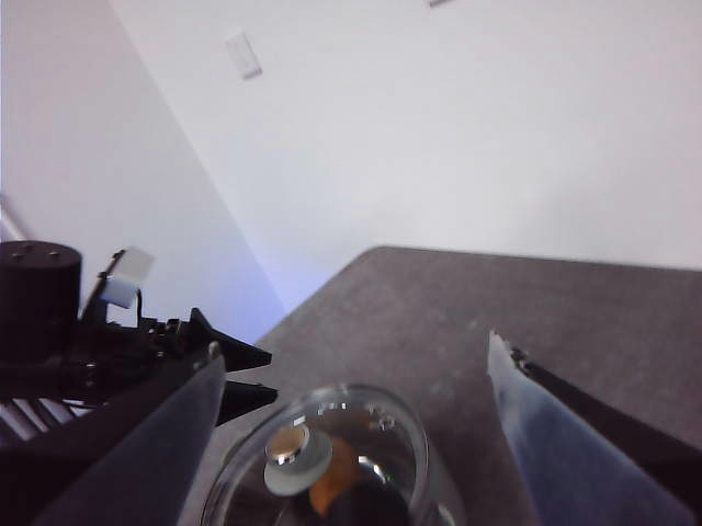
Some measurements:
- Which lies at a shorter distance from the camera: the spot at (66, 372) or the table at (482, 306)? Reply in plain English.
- Of the spot at (66, 372) and the table at (482, 306), nearest the camera position is the spot at (66, 372).
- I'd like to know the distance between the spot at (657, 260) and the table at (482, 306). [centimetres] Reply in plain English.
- The vector from the spot at (657, 260) to the table at (482, 306) has a length of 26.7 cm.
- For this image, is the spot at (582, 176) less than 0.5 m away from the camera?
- no
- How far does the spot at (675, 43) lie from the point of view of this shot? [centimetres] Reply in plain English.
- The spot at (675, 43) is at a depth of 58.6 cm.
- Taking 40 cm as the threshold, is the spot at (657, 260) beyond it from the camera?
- yes
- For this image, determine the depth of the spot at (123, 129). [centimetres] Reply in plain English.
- In camera coordinates, the spot at (123, 129) has a depth of 141.9 cm.
